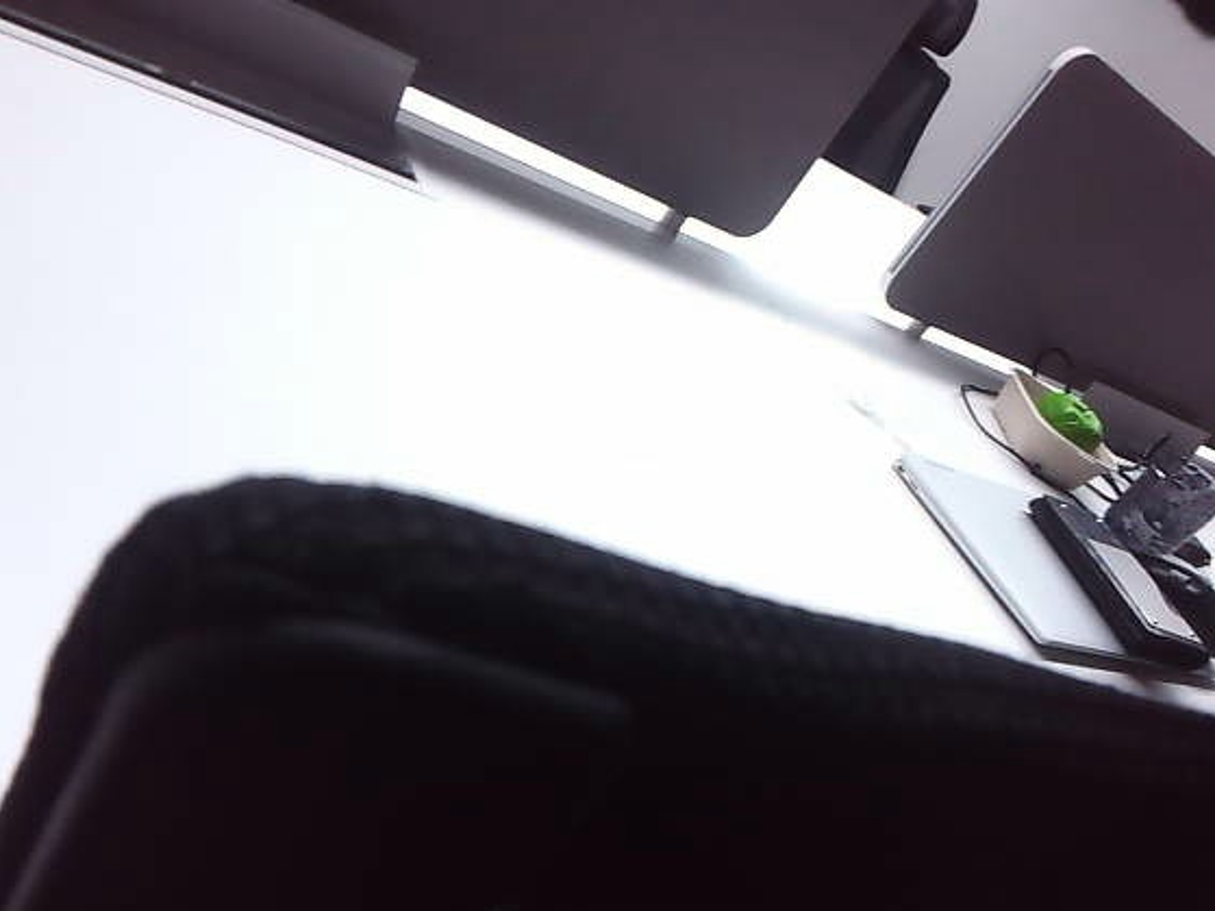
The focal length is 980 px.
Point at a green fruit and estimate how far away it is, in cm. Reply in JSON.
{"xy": [1063, 412], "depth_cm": 116.3}
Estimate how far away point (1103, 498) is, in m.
1.186
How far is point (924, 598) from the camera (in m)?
0.706
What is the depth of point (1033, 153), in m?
1.173
